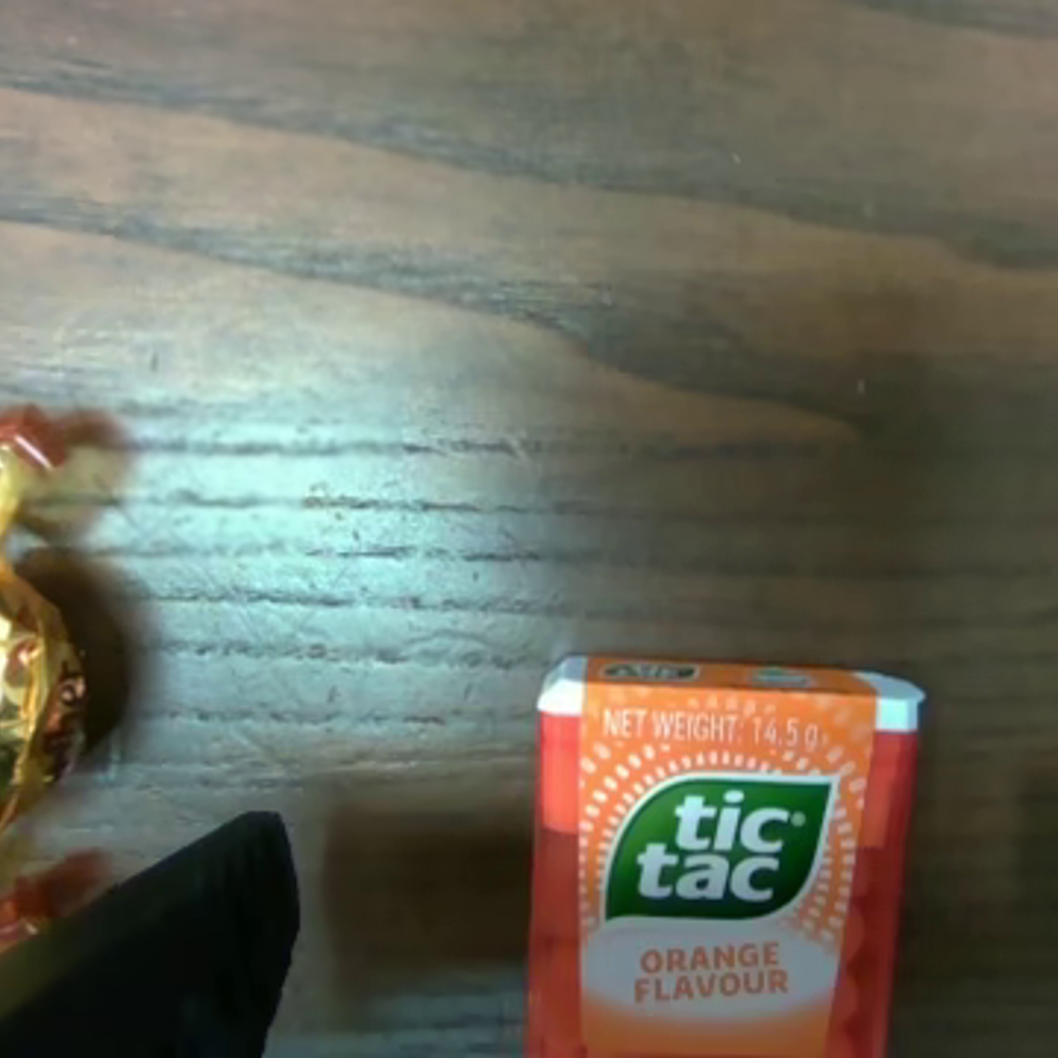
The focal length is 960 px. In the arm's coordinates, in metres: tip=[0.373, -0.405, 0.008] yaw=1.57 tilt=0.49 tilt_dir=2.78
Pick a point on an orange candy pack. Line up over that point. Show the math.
Orange candy pack: at (724, 768)
Going straight down, the gripper lands at: (663, 883)
Gap right in the image ≈ 0.004 m
Gap up in the image ≈ 0.015 m
Image right, in the arm's axes = (cos(yaw), sin(yaw)) = (cos(1.57), sin(1.57)) = (0.001, 1.000)
Image up, in the arm's axes = (-sin(yaw), cos(yaw)) = (-1.000, 0.001)
Move = gap right × image right + gap up × image up = 0.004 × (0.001, 1.000) + 0.015 × (-1.000, 0.001) = (-0.015, 0.004) m
New position = tip + move = (0.373, -0.405) + (-0.015, 0.004) = (0.358, -0.401) m
Distance to move = √((-0.015)² + 0.004²) = 0.016 m
Lined up already (within 0.02 m)? 0.016 < 0.02, so yes
